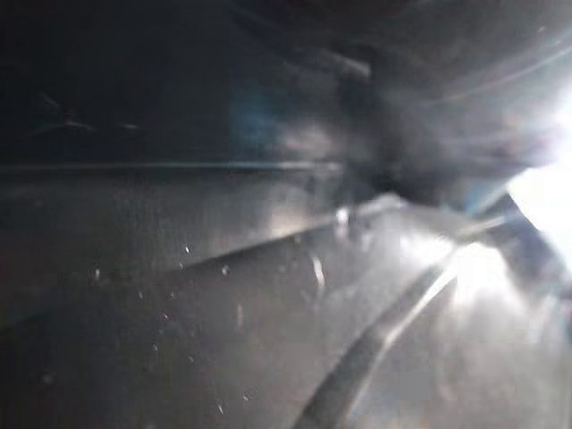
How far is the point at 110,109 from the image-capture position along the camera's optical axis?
0.064 m

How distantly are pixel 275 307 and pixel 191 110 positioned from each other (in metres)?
0.069

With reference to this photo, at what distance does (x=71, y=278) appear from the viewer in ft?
0.202

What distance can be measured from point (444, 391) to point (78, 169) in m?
0.147

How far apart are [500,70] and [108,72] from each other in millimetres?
117

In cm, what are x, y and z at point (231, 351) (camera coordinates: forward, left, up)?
(7.7, 1.9, -3.7)

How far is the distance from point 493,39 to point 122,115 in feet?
0.351

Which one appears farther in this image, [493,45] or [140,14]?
[493,45]

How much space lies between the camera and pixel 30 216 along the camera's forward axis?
57 millimetres

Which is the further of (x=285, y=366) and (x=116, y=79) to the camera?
(x=285, y=366)

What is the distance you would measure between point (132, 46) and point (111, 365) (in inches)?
2.86

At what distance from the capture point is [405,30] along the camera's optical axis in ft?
0.253

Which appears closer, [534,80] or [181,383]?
[181,383]

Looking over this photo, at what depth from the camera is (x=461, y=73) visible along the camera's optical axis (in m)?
0.094

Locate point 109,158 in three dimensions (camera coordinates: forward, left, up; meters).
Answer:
(0.066, 0.046, 0.016)

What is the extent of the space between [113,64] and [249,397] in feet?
0.293

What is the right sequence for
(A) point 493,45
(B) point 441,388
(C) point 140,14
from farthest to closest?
(B) point 441,388 > (A) point 493,45 > (C) point 140,14

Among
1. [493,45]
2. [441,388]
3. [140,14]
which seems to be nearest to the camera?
[140,14]

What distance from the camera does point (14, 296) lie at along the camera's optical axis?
0.176 ft

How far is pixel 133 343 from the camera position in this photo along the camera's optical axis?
2.55 inches

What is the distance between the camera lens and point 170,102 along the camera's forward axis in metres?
0.073

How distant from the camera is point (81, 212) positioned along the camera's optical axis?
0.211 ft

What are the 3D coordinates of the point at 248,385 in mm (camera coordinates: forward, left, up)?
(75, 14, -45)
